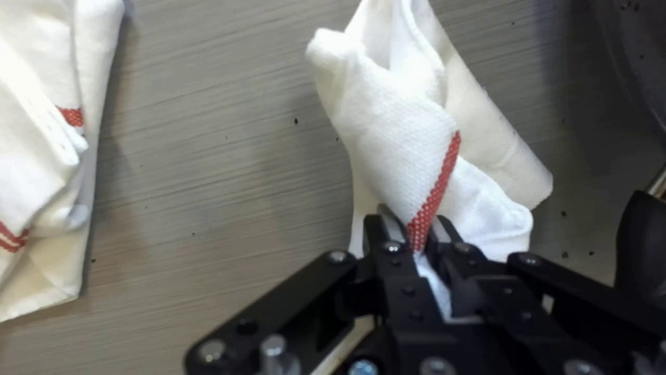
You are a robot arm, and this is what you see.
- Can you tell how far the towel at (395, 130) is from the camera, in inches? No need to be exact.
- 6 inches, roughly.
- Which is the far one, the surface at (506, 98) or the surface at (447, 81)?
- The farther one is the surface at (506, 98).
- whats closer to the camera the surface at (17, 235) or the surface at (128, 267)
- The surface at (17, 235) is closer to the camera.
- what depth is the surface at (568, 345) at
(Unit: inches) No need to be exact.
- Depth: 3 inches.
